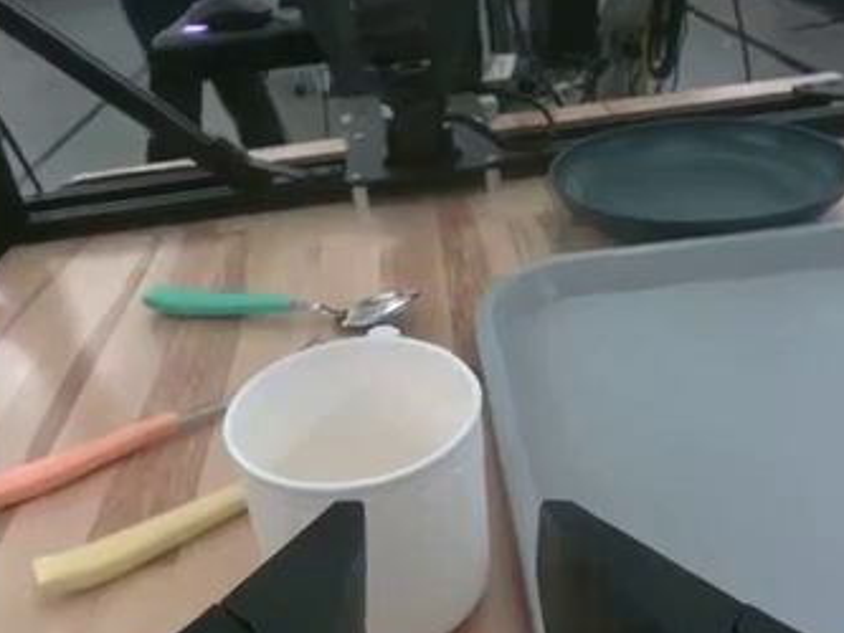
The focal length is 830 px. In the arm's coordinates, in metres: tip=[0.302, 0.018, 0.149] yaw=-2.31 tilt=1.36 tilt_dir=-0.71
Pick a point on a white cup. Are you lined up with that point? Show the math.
White cup: pixel (356, 421)
Where the gripper would land if lowered straight down: below the image
Offset right in the image ≈ -0.029 m
Offset up in the image ≈ 0.176 m
Image right, in the arm's axes = (cos(yaw), sin(yaw)) = (cos(-2.31), sin(-2.31)) = (-0.674, -0.739)
Image up, in the arm's axes = (-sin(yaw), cos(yaw)) = (0.739, -0.674)
Move = offset right · image right + offset up · image up = -0.029 · (-0.674, -0.739) + 0.176 · (0.739, -0.674) = (0.150, -0.097) m
Target = tip + move = (0.302, 0.018) + (0.150, -0.097) = (0.452, -0.079) m
Distance to move = √(0.150² + (-0.097)²) = 0.179 m
Lined up (within 0.02 m)? 0.179 ≥ 0.02, so no
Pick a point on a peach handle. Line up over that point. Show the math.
Peach handle: pixel (29, 482)
Where the gripper would land if lowered straight down: below the image
Offset right in the image ≈ -0.198 m
Offset up in the image ≈ 0.229 m
Image right, in the arm's axes = (cos(yaw), sin(yaw)) = (cos(-2.31), sin(-2.31)) = (-0.674, -0.739)
Image up, in the arm's axes = (-sin(yaw), cos(yaw)) = (0.739, -0.674)
Move = offset right · image right + offset up · image up = -0.198 · (-0.674, -0.739) + 0.229 · (0.739, -0.674) = (0.303, -0.008) m
Target = tip + move = (0.302, 0.018) + (0.303, -0.008) = (0.605, 0.010) m
Distance to move = √(0.303² + (-0.008)²) = 0.303 m
Already lined up (within 0.02 m)? 0.303 ≥ 0.02, so no
